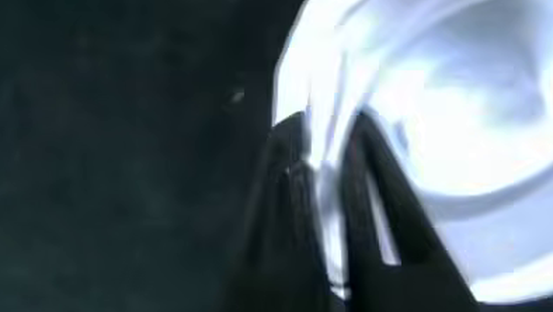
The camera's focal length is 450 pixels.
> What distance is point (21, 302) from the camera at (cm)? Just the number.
14.6
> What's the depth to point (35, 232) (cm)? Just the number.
13.5
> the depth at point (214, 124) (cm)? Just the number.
11.6
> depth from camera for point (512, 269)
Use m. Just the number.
0.127
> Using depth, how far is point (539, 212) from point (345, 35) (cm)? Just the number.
7.7
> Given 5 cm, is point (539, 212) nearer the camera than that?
No
